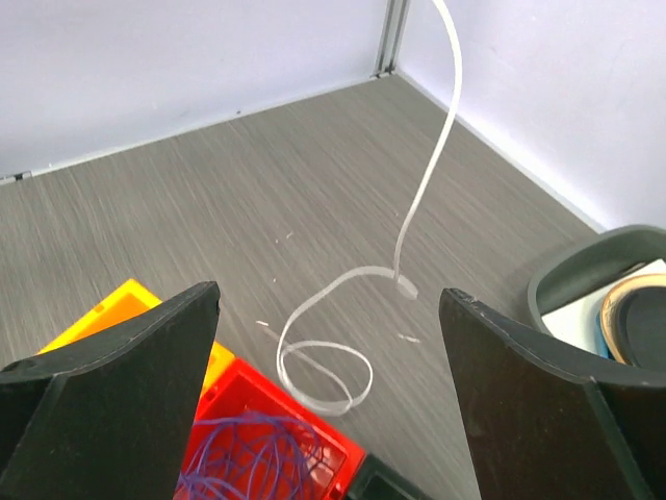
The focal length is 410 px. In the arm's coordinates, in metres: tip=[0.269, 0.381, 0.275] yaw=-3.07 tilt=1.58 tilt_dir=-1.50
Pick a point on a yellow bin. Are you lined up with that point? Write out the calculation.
Yellow bin: pixel (130, 301)
Spot straight below the gripper: (301, 460)
Error right in the picture ≈ -0.152 m
Error up in the picture ≈ 0.104 m
Picture right, in the arm's axes = (cos(yaw), sin(yaw)) = (cos(-3.07), sin(-3.07)) = (-0.997, -0.072)
Picture up, in the arm's axes = (-sin(yaw), cos(yaw)) = (0.072, -0.997)
Move = error right × picture right + error up × picture up = -0.152 × (-0.997, -0.072) + 0.104 × (0.072, -0.997) = (0.159, -0.093) m
New position = tip + move = (0.269, 0.381) + (0.159, -0.093) = (0.428, 0.288) m
Length of the move = √(0.159² + (-0.093)²) = 0.184 m
Lined up (within 0.02 m)? 0.184 ≥ 0.02, so no
